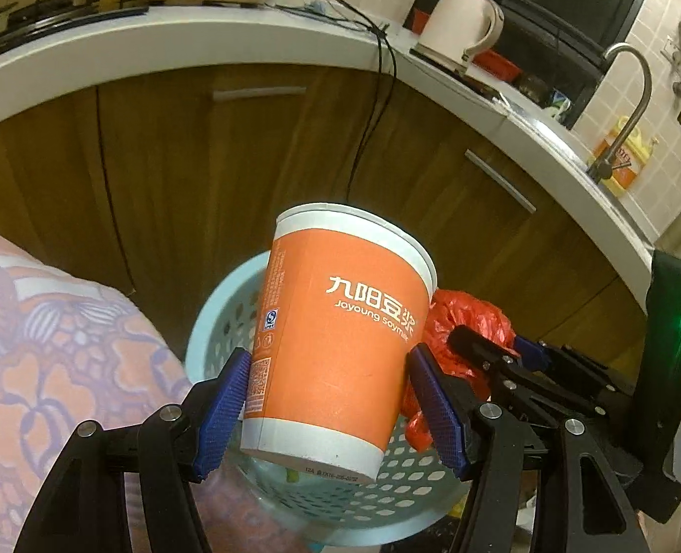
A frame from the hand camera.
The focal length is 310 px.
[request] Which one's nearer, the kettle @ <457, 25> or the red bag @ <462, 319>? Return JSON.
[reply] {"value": "red bag"}
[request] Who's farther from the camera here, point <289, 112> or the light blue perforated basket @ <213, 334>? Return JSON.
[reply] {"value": "point <289, 112>"}
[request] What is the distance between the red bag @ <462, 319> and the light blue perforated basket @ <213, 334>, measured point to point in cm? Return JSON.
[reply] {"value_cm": 17.6}
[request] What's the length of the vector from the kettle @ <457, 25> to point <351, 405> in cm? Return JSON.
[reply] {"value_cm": 85.6}
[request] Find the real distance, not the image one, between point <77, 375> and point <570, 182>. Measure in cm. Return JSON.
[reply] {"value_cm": 54.1}
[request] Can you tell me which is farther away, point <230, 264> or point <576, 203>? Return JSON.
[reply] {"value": "point <230, 264>"}
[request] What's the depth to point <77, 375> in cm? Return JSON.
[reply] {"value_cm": 10.7}
